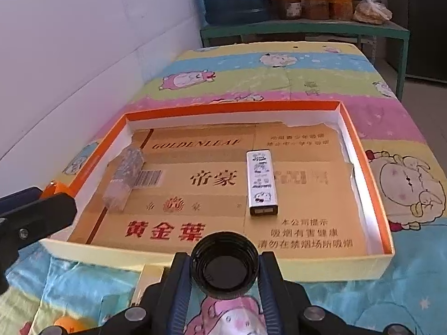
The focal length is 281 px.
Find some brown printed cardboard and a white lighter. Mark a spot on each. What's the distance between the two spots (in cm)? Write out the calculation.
Brown printed cardboard: pixel (210, 197), depth ~ 27.0 cm
White lighter: pixel (261, 184), depth ~ 25.5 cm
Difference across the image ~ 4.8 cm
Depth difference = 27.0 - 25.5 = 1.5 cm
Total distance = sqrt(difference across the image**2 + depth difference**2) = sqrt(4.8**2 + 1.5**2) = 5.0 cm
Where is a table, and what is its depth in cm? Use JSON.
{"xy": [435, 271], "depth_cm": 17.3}
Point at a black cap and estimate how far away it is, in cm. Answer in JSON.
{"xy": [225, 266], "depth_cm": 12.2}
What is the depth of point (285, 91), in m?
0.435
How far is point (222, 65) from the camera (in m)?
0.587
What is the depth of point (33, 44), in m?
0.284
